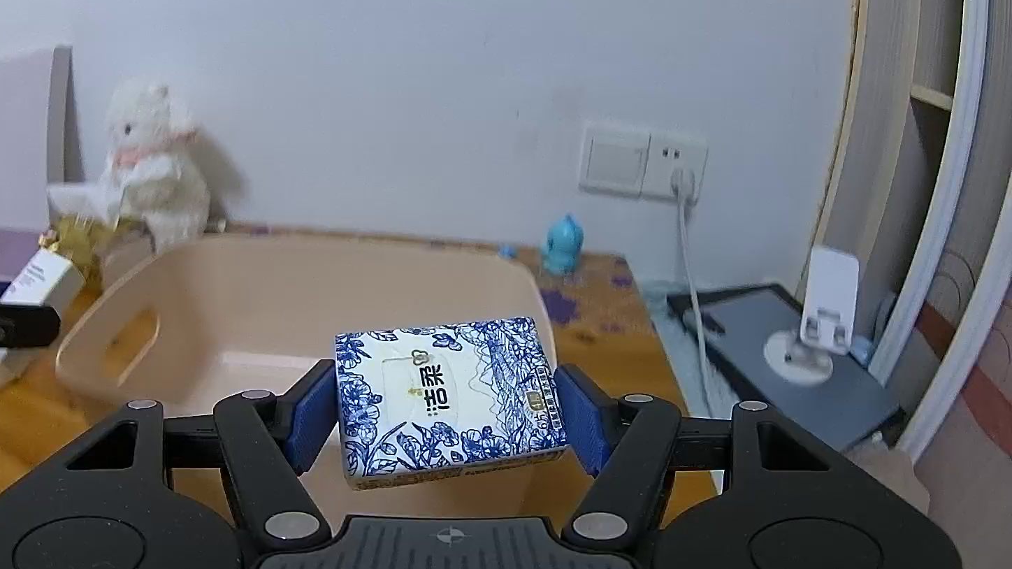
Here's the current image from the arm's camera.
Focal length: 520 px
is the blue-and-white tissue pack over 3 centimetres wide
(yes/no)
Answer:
Yes
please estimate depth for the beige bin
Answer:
The beige bin lies at roughly 42.9 centimetres from the camera.
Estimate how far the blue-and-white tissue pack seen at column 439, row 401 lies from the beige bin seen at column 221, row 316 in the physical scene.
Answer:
Measured point to point, the beige bin seen at column 221, row 316 and the blue-and-white tissue pack seen at column 439, row 401 are 36.2 centimetres apart.
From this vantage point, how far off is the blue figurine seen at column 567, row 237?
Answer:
The blue figurine seen at column 567, row 237 sits 61.9 centimetres from the camera.
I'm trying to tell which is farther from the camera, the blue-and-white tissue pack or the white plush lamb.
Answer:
From the camera's viewpoint, the farther of the blue-and-white tissue pack and the white plush lamb is the white plush lamb.
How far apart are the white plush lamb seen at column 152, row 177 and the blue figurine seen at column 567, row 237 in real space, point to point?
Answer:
The distance of the white plush lamb seen at column 152, row 177 from the blue figurine seen at column 567, row 237 is about 52.1 centimetres.
